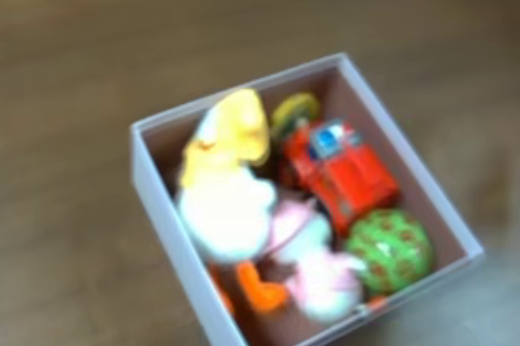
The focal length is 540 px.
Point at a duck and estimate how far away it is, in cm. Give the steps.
Position in the image: (224, 201)
Edges: (215, 107), (233, 263)
Apparent size = √((233 − 215)² + (263 − 107)²) = 157 px
True size ≈ 11.7 cm
Distance from the camera = focal length × true size ÷ apparent size = 540 × 11.7 ÷ 157 = 40.2 cm
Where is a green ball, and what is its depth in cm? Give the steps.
Position in the image: (390, 244)
Edges: (370, 212), (407, 284)
Apparent size = √((407 − 370)² + (284 − 212)²) = 81 px
True size ≈ 6.0 cm
Distance from the camera = focal length × true size ÷ apparent size = 540 × 6.0 ÷ 81 = 40.0 cm
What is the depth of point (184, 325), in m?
0.422
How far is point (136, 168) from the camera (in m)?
0.437
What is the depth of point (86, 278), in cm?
43.0
